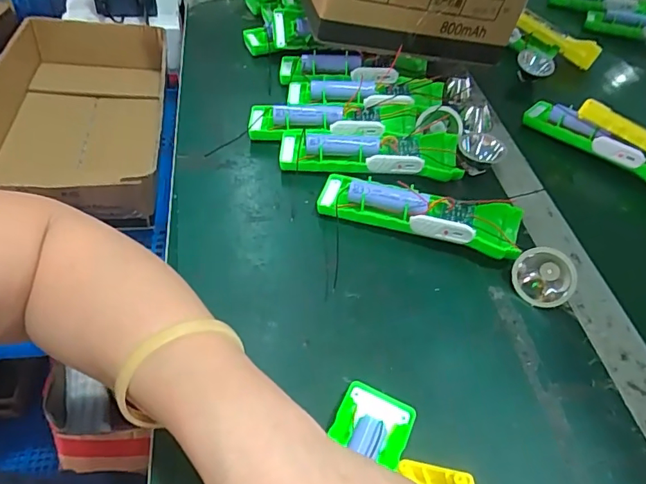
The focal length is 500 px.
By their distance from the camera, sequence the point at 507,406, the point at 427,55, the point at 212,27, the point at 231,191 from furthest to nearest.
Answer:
the point at 212,27, the point at 427,55, the point at 231,191, the point at 507,406

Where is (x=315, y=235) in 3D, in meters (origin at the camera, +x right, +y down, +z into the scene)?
(-0.006, -0.005, 0.409)

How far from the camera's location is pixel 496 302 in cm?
37.5

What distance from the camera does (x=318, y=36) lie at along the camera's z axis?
1.579ft

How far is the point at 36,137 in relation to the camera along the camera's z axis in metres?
0.82

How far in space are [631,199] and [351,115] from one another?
304 mm

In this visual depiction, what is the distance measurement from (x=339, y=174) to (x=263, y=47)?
0.24 metres

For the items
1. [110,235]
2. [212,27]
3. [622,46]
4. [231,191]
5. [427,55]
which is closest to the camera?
[110,235]

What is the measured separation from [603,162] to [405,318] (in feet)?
1.00

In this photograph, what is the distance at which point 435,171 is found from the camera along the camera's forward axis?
17.56 inches

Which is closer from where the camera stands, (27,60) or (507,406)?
(507,406)

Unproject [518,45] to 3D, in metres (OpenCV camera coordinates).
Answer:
(0.258, -0.259, 0.650)

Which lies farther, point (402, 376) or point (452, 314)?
point (452, 314)

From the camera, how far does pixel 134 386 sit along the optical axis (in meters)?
0.22

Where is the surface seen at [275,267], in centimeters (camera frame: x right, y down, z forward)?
(-3.7, 2.0, 38.6)

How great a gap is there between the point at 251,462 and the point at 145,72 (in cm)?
86.5

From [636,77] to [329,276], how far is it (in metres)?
0.68

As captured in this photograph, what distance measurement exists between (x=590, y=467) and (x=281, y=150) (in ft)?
1.14

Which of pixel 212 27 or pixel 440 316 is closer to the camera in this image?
pixel 440 316

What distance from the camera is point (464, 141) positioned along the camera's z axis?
0.47 meters

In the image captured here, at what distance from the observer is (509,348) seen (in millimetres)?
347

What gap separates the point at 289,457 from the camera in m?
0.19

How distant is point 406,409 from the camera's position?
298 millimetres
